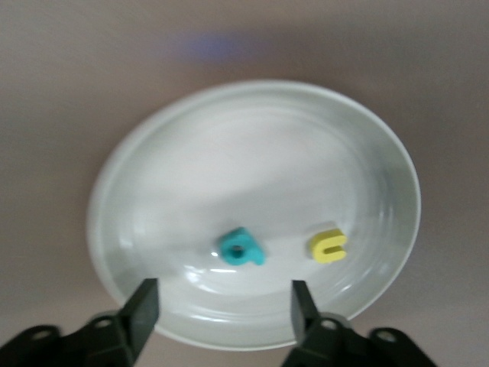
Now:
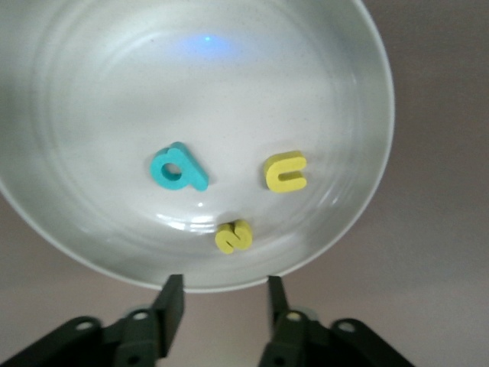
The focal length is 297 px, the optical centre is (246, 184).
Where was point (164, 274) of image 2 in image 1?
[225, 337]
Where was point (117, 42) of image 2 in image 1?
[201, 161]
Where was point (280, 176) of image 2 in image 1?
[324, 250]
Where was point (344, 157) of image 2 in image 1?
[377, 232]
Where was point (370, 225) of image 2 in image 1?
[400, 282]
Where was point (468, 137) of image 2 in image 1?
[477, 208]
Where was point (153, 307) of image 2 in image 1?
on the gripper
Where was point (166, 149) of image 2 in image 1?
[233, 234]
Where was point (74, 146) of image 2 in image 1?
[159, 236]
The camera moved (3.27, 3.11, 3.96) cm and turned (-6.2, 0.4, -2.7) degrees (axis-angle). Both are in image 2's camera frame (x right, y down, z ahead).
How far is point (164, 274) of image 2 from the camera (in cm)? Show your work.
Match in image 1: (225, 337)
Lens distortion: small
Corrected for the turn = (225, 337) rotated by (6.2, -0.4, 2.7) degrees = (218, 297)
Disparity in x = 218 - 164 = 54 px
Pixels from centre = 218 - 246 = -28 px
Depth = (focal length · move right - pixels from centre · move ahead) / disparity = (297 · 3.27 - (-28) · 3.96) / 54 = (971.19 - (-110.88)) / 54 = 1082.07 / 54 = 20.0 cm
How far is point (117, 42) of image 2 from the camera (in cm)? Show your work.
Match in image 1: (201, 161)
Lens distortion: small
Corrected for the turn = (201, 161) rotated by (6.2, -0.4, 2.7) degrees = (200, 126)
Disparity in y = 126 - 42 = 84 px
Pixels from centre = 126 - 184 = -58 px
Depth = (focal length · move down - pixels from centre · move ahead) / disparity = (297 · 3.11 - (-58) · 3.96) / 84 = (923.67 - (-229.68)) / 84 = 1153.35 / 84 = 13.7 cm
